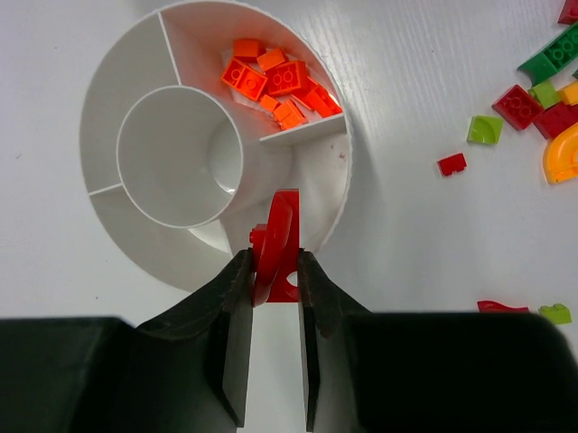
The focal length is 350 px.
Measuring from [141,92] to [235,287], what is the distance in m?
0.16

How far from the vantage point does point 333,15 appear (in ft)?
0.78

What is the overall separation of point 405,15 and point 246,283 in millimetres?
208

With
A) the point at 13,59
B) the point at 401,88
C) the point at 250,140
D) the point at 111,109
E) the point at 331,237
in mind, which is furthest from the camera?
the point at 13,59

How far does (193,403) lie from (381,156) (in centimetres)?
21.4

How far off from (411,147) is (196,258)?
0.16 meters

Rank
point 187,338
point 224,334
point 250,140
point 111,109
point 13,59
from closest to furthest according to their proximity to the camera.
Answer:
1. point 187,338
2. point 224,334
3. point 250,140
4. point 111,109
5. point 13,59

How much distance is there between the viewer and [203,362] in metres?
0.07

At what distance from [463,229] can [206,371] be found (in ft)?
0.73

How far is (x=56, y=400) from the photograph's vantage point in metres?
0.03

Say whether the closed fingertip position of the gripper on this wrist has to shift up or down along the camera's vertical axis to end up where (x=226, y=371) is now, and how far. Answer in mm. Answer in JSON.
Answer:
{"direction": "down", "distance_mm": 19}

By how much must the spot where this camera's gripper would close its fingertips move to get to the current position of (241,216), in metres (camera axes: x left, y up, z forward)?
(0.023, 0.019, 0.055)

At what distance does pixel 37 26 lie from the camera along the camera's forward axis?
0.942 feet

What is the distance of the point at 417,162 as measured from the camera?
0.797 feet

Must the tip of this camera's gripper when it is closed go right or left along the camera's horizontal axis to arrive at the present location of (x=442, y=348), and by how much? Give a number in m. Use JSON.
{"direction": "right", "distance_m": 0.020}

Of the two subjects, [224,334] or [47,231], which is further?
[47,231]

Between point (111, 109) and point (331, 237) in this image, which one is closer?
point (111, 109)

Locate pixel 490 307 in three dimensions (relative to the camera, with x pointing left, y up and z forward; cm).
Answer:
(-13.9, -6.3, 24.6)

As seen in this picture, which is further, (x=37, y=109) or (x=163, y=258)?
(x=37, y=109)

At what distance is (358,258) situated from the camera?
263 millimetres

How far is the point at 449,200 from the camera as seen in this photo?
24.3 cm

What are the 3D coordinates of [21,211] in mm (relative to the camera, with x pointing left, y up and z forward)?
(249, 5, 322)

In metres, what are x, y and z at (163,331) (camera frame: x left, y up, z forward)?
(0.025, -0.022, 0.069)

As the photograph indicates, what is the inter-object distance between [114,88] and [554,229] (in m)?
0.29

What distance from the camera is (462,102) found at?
0.756 ft

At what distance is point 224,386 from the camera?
8.5 centimetres

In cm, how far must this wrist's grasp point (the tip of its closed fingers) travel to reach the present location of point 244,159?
4.5
